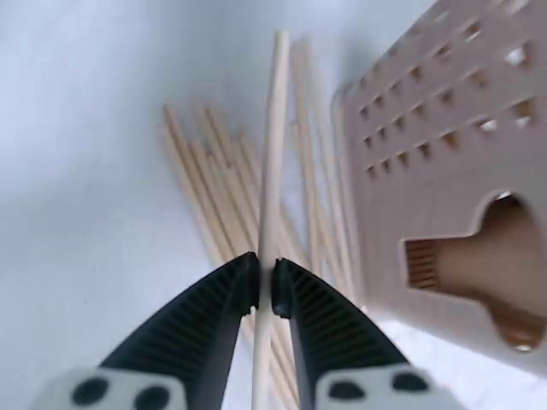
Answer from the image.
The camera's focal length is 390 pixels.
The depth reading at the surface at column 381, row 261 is two hundred thirteen millimetres.
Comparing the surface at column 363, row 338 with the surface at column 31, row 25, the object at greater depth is the surface at column 31, row 25.
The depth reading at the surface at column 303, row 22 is two hundred forty-nine millimetres.
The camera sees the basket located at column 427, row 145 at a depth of one hundred sixty-eight millimetres.
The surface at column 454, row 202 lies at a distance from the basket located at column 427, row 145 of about twenty-nine millimetres.
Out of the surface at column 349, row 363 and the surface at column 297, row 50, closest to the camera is the surface at column 349, row 363.
